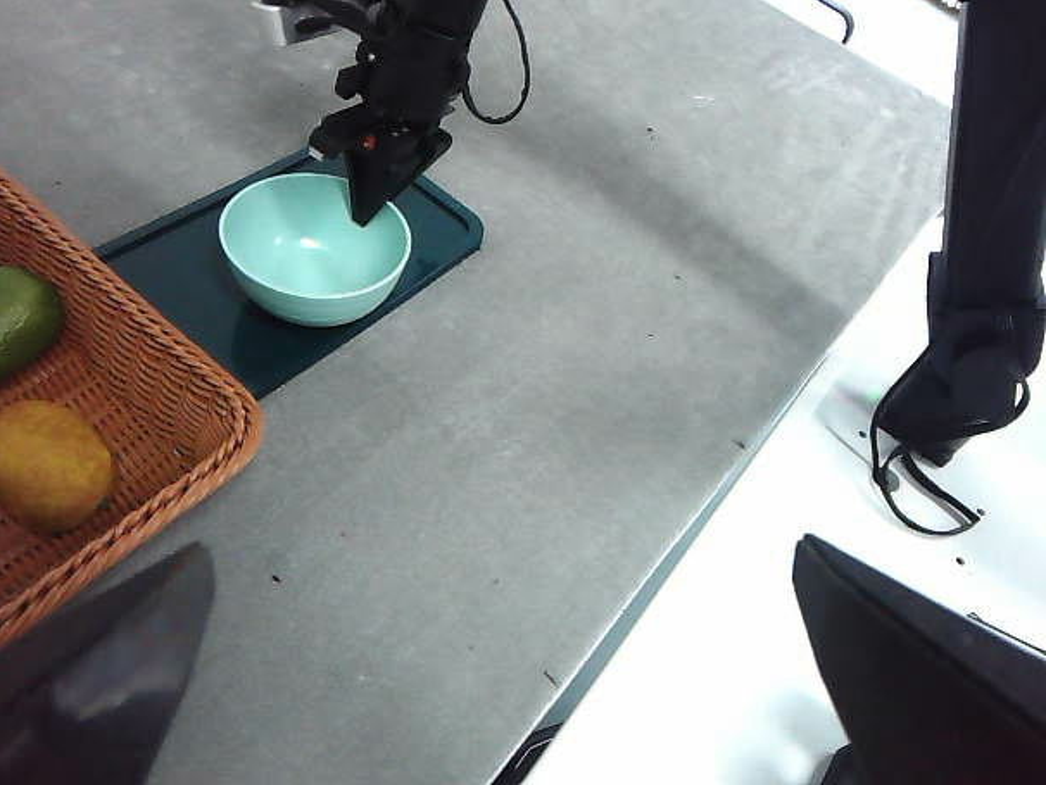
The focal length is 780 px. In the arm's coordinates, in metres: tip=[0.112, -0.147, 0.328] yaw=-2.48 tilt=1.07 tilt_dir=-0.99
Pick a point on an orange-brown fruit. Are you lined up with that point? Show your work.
Orange-brown fruit: pixel (42, 463)
Where the gripper would land if lowered straight down: below the picture
Gap right in the picture ≈ -0.195 m
Gap up in the picture ≈ 0.161 m
Picture right, in the arm's axes = (cos(yaw), sin(yaw)) = (cos(-2.48), sin(-2.48)) = (-0.789, -0.614)
Picture up, in the arm's axes = (-sin(yaw), cos(yaw)) = (0.614, -0.789)
Move = gap right * picture right + gap up * picture up = -0.195 * (-0.789, -0.614) + 0.161 * (0.614, -0.789) = (0.253, -0.007) m
Target = tip + move = (0.112, -0.147) + (0.253, -0.007) = (0.365, -0.154) m
Distance to move = sqrt(0.253^2 + (-0.007)^2) = 0.253 m
Lined up (within 0.02 m)? 0.253 >= 0.02, so no
